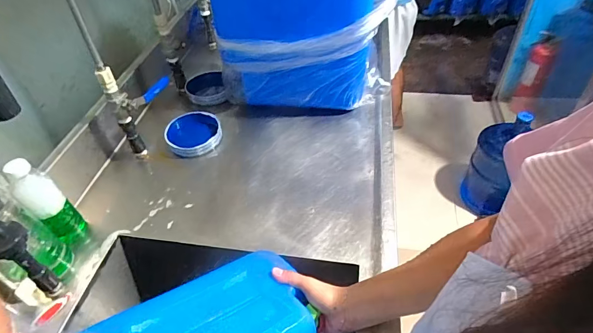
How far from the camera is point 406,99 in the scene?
2.19 m

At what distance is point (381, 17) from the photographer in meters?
0.71

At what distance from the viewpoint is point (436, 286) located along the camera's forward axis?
1.500 ft

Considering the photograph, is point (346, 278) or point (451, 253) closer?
point (451, 253)

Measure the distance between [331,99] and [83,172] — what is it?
1.777 ft

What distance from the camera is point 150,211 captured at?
0.68m

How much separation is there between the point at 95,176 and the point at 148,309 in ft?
1.33

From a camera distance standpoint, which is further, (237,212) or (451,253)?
(237,212)

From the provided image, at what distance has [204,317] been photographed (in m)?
0.46

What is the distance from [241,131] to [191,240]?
29.2 centimetres

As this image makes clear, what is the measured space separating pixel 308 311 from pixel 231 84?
558mm

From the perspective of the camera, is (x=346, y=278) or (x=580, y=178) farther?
(x=346, y=278)

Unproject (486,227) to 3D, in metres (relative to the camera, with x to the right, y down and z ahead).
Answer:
(0.226, 0.073, 0.442)

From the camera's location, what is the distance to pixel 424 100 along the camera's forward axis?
219.9 cm

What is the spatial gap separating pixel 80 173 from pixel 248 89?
391 mm

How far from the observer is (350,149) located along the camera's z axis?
77.6cm

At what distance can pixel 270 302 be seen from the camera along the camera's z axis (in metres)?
0.50

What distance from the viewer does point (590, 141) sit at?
9.08 inches

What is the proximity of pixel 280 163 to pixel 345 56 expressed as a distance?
0.837 feet

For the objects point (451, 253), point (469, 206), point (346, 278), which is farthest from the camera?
point (469, 206)

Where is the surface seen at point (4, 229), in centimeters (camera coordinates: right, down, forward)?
(-37.9, 8.2, 47.0)

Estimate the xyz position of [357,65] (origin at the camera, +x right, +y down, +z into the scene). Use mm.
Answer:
(129, -214, 773)

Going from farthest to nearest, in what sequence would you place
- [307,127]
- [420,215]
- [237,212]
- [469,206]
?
[420,215] → [469,206] → [307,127] → [237,212]
